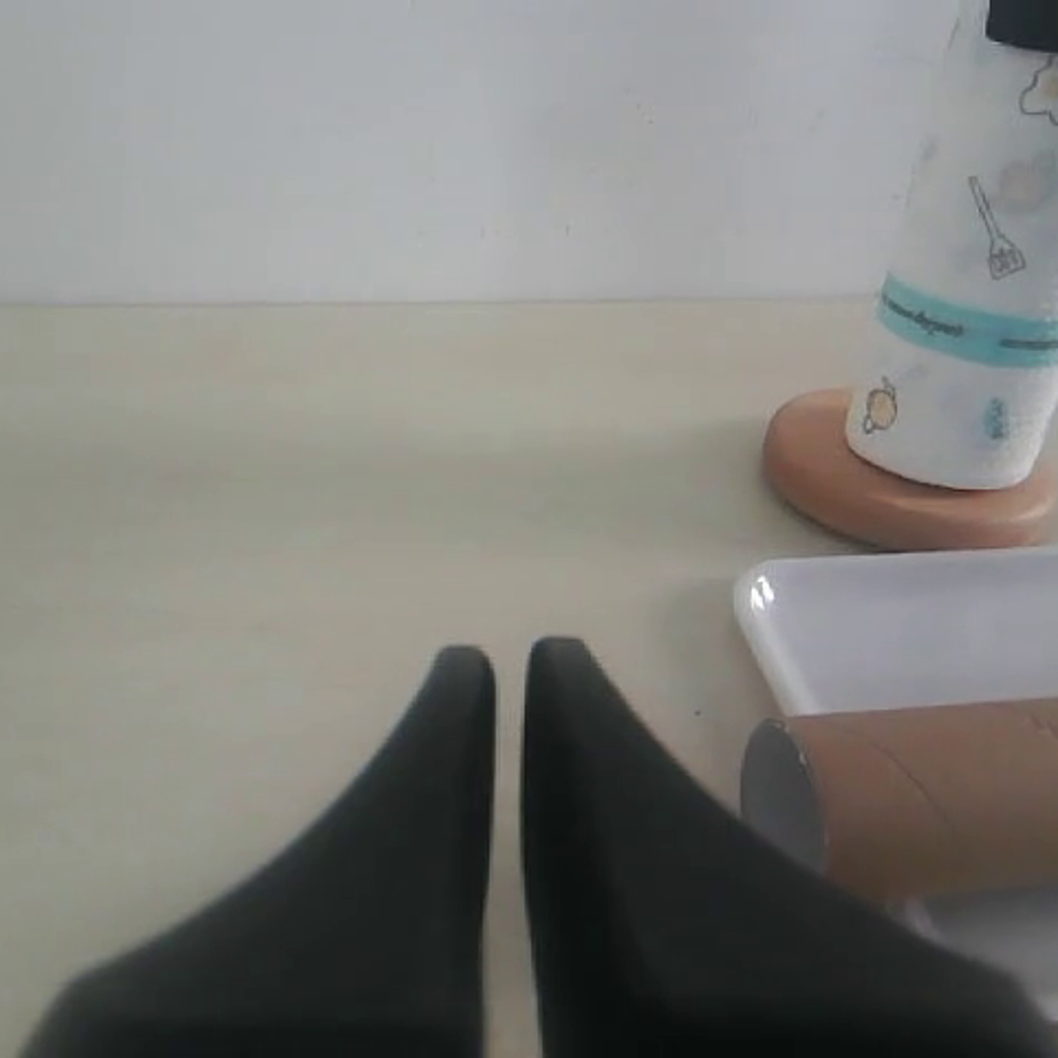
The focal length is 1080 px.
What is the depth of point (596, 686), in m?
0.104
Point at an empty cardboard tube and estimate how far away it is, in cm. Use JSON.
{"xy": [999, 783], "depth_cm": 29.4}
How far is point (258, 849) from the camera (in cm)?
32.6
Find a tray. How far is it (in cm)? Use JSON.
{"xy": [913, 609], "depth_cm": 43.7}
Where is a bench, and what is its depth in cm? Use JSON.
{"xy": [142, 486], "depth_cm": 49.1}
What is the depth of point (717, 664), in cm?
40.5
